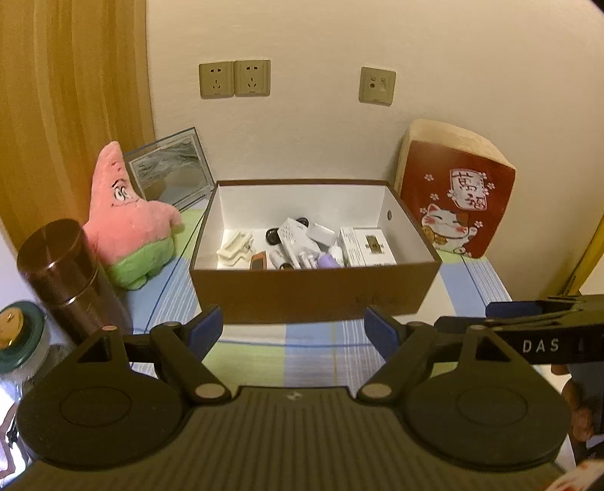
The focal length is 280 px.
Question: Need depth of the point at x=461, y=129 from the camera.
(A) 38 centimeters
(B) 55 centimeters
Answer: (B) 55 centimeters

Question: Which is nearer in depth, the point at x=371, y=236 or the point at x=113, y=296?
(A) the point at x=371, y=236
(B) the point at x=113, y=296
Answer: (B) the point at x=113, y=296

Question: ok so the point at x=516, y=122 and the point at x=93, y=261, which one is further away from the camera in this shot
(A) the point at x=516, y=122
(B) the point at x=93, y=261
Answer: (A) the point at x=516, y=122

